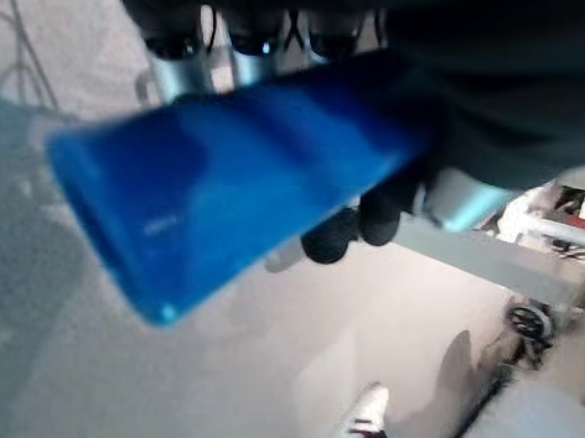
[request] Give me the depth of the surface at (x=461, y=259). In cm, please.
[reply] 45.8 centimeters.
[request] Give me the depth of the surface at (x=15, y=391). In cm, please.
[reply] 44.6 centimeters.
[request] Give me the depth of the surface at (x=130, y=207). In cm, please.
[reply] 7.4 centimeters.
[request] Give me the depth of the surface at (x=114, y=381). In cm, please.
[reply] 52.2 centimeters.
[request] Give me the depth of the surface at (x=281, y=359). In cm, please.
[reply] 72.2 centimeters.
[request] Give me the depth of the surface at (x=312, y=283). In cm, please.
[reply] 71.4 centimeters.
